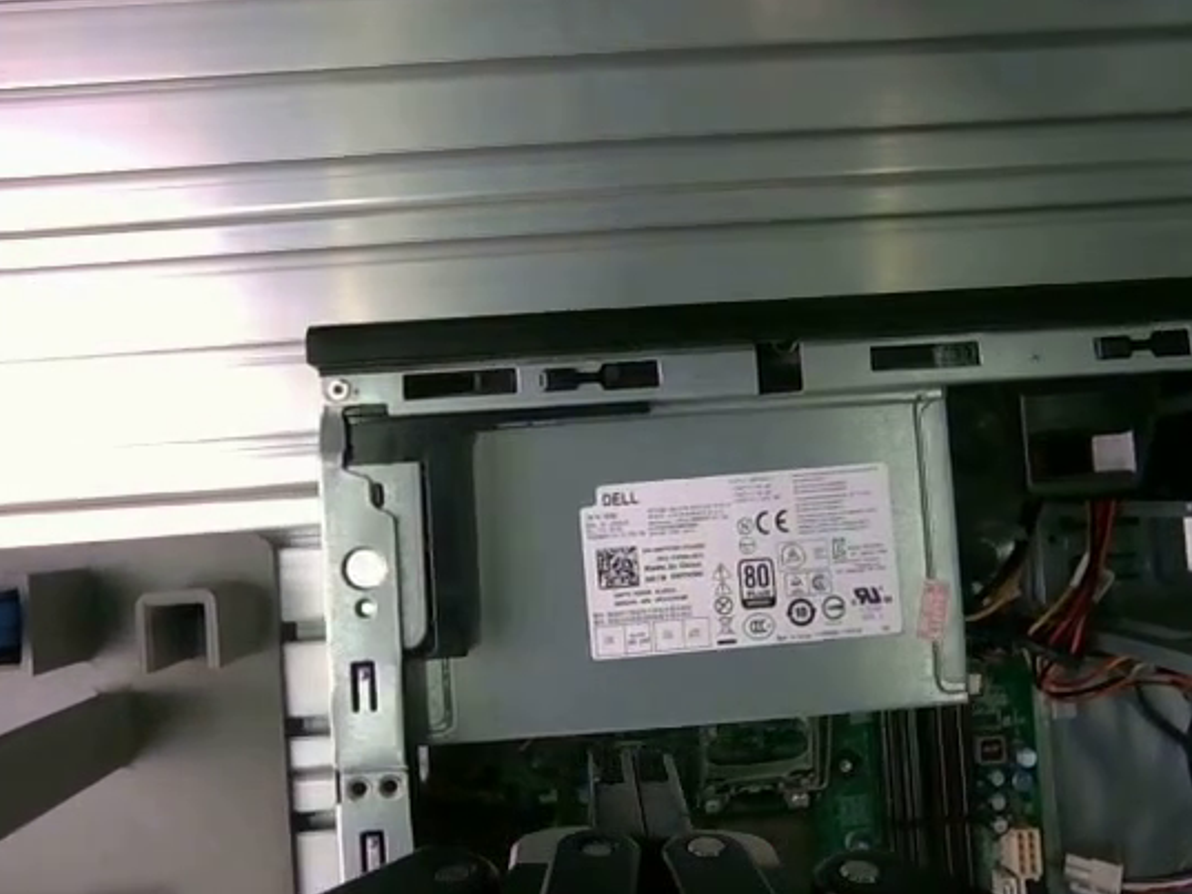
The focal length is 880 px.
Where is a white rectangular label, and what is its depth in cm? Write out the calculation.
Pixel: (744, 560)
Edge pixels: (586, 574), (894, 548)
Size in the image = sqrt((894 - 586)^2 + (574 - 548)^2) = 309 px
Actual size: about 7.7 cm
Distance = focal length * actual size / size in the image = 880 * 7.7 / 309 = 21.9 cm
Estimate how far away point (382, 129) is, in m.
0.380
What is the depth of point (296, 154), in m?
0.379
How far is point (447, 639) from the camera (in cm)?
20.6
